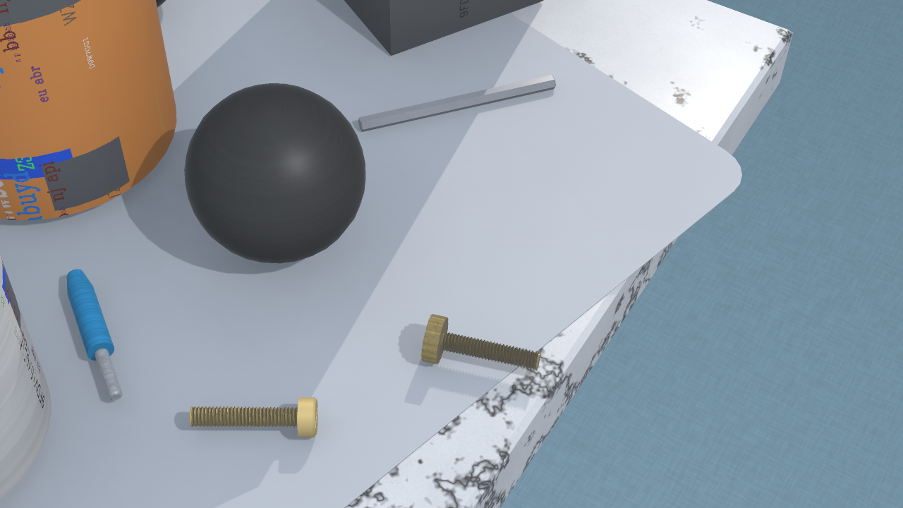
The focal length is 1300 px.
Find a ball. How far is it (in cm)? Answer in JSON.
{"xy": [275, 173], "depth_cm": 37.7}
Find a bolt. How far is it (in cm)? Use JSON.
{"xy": [261, 417], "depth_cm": 36.9}
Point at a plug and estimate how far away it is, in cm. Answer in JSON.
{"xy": [93, 329], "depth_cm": 38.8}
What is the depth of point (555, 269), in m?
0.418
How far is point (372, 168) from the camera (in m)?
0.446
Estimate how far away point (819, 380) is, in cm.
147.5
